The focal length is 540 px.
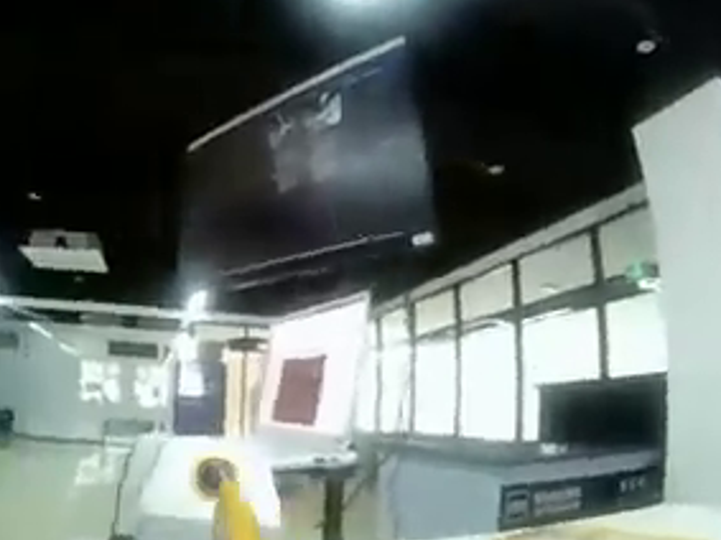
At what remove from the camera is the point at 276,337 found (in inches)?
40.34

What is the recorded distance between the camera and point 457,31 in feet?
8.213

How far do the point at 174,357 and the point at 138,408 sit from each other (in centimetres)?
59.8

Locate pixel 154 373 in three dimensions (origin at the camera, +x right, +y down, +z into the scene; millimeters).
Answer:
(-1901, 954, 4670)

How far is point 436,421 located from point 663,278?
3.365 m

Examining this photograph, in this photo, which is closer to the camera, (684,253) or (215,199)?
(215,199)

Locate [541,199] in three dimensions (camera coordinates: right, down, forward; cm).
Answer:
(140.5, -55.2, 397.8)

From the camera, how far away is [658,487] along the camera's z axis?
252.5cm

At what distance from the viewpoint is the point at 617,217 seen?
12.489ft

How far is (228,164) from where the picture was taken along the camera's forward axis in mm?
1027

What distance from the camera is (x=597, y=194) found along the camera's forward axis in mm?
3868

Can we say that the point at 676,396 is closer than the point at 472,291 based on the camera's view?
Yes

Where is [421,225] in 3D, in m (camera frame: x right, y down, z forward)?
(0.086, -0.062, 0.746)

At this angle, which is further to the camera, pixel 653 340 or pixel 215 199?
pixel 653 340

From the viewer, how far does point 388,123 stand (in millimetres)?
812

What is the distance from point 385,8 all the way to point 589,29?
1055 mm

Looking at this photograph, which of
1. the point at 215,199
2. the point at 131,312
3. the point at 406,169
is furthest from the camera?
the point at 131,312

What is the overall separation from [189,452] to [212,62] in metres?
2.733

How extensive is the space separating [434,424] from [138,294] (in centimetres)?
331.2

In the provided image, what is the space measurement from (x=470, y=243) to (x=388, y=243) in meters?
4.228

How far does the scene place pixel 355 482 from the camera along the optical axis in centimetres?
90.2

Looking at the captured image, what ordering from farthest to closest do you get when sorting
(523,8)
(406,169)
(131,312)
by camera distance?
(131,312), (523,8), (406,169)

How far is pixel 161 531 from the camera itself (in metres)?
0.243
